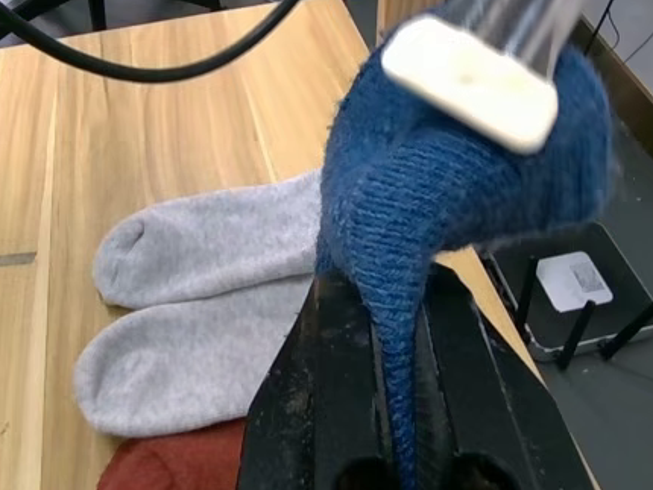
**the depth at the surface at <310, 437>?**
Relative to the camera, the surface at <310, 437> sits at a depth of 2.4 inches.

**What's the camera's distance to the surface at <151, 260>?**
The surface at <151, 260> appears at a camera distance of 12.9 inches.

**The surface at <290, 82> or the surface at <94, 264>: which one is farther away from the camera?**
Between the surface at <94, 264> and the surface at <290, 82>, the one that lies farther from the camera is the surface at <290, 82>.

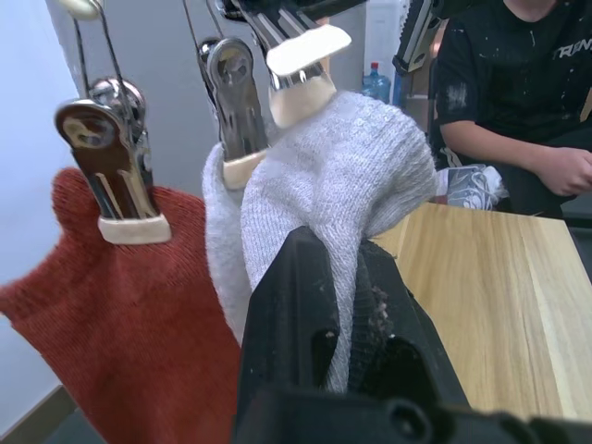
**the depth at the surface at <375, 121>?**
Relative to the camera, the surface at <375, 121> sits at a depth of 3.7 inches.

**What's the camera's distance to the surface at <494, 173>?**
The surface at <494, 173> appears at a camera distance of 35.0 inches.

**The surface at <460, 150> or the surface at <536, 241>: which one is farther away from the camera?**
Between the surface at <536, 241> and the surface at <460, 150>, the one that lies farther from the camera is the surface at <460, 150>.

